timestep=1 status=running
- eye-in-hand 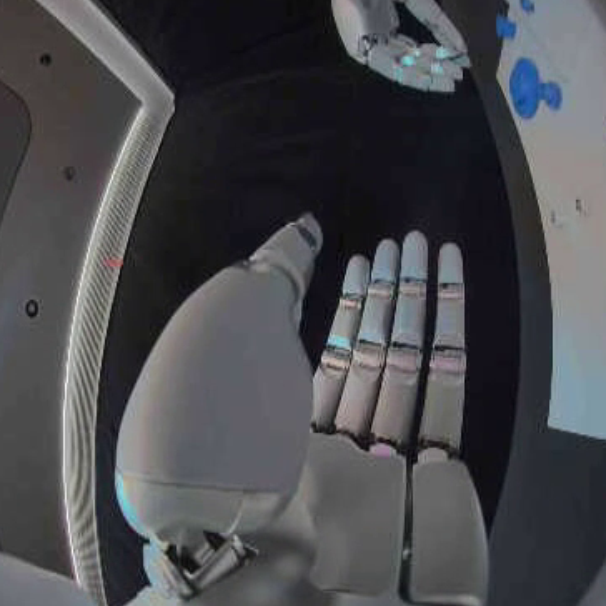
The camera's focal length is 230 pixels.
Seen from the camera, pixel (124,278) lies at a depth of 37.8 inches.
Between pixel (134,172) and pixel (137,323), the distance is 30.5 inches.
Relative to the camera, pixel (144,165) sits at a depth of 42.6 inches.
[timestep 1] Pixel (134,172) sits 41.1 inches from the camera.
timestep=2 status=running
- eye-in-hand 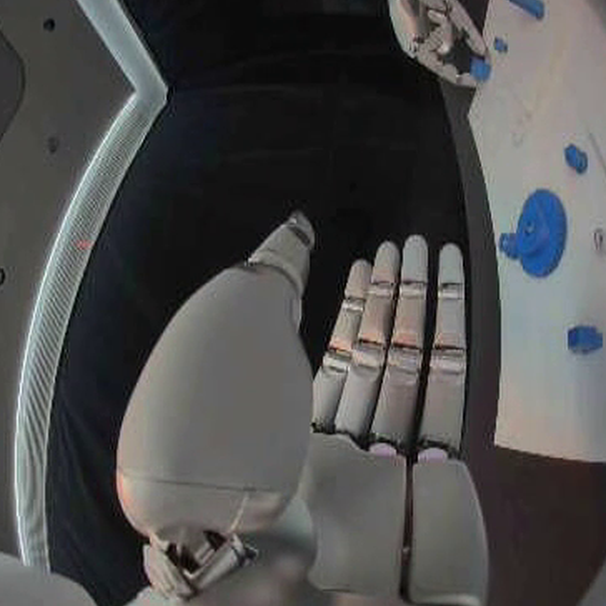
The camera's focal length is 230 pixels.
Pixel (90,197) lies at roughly 33.8 inches from the camera.
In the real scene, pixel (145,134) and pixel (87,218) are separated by 22.4 inches, point to point.
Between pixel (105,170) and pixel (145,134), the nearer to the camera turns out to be pixel (105,170).
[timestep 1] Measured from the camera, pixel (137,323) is 33.6 inches away.
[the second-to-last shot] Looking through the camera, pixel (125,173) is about 39.9 inches away.
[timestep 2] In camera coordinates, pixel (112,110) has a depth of 35.1 inches.
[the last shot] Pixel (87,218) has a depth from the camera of 33.5 inches.
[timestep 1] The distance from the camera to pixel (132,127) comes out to 40.1 inches.
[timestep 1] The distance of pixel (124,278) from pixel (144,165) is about 23.1 inches.
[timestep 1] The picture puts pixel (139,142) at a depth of 41.7 inches.
